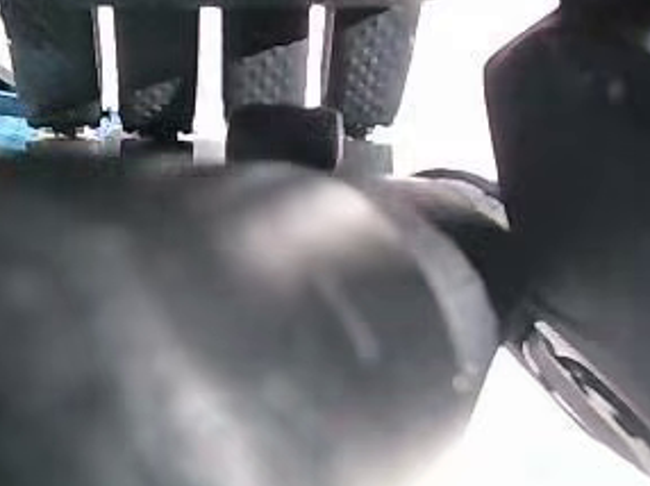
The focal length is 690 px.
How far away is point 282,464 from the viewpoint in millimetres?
67

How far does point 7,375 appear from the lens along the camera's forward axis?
0.166 feet

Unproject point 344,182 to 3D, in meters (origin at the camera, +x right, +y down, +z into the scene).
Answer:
(0.002, -0.008, 0.087)

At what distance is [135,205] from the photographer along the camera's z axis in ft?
0.206

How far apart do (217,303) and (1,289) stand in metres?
0.018

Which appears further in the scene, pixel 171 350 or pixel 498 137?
pixel 498 137

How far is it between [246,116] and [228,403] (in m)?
0.073

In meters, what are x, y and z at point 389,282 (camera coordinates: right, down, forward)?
(0.007, 0.004, 0.077)

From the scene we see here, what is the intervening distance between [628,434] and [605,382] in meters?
0.011

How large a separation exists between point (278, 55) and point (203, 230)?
0.069 m

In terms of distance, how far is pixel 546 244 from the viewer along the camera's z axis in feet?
0.272

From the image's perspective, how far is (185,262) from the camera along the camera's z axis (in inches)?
2.38

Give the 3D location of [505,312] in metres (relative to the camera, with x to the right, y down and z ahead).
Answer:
(0.023, 0.009, 0.094)

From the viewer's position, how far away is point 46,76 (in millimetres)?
115

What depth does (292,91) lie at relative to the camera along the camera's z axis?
13.1 centimetres

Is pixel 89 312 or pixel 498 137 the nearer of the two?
pixel 89 312

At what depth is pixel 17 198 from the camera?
0.195ft

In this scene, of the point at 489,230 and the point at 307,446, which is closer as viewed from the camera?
the point at 307,446

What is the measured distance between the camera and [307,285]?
68mm

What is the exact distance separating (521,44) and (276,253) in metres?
0.035
